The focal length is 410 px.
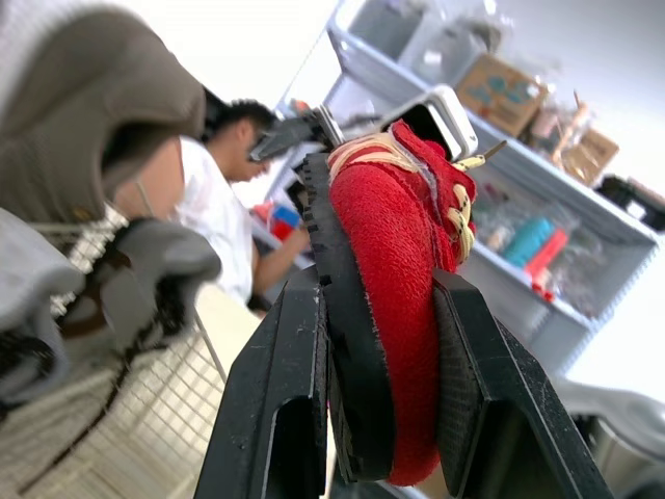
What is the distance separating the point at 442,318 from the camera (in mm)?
77

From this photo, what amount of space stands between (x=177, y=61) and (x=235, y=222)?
37.68 inches

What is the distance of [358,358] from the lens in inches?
3.02

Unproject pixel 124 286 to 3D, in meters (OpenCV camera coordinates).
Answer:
(-0.117, 0.022, 0.230)

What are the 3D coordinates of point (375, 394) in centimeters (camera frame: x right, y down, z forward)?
(0.8, 2.7, 7.6)

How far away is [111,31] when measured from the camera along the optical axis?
0.206 metres

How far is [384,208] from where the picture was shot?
0.312ft

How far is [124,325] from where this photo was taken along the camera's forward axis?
228 mm

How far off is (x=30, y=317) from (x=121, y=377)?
0.087m

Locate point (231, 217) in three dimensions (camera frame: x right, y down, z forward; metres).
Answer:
(-0.278, -0.084, 1.139)

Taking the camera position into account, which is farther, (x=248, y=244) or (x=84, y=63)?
(x=248, y=244)

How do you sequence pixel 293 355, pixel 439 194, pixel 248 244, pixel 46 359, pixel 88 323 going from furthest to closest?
1. pixel 248 244
2. pixel 88 323
3. pixel 46 359
4. pixel 439 194
5. pixel 293 355

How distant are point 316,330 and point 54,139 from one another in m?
0.197

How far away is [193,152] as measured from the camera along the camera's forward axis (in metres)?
1.032

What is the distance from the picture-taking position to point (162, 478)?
328 millimetres

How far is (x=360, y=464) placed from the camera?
8.0 centimetres

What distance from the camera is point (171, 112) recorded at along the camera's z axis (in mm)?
216

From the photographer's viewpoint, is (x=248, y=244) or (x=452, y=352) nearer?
(x=452, y=352)

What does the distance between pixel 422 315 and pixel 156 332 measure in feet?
0.646

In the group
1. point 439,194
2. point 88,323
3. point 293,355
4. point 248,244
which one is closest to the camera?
point 293,355

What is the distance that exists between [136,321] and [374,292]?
192mm

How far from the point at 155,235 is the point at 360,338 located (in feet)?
0.679

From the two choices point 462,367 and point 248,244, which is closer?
point 462,367
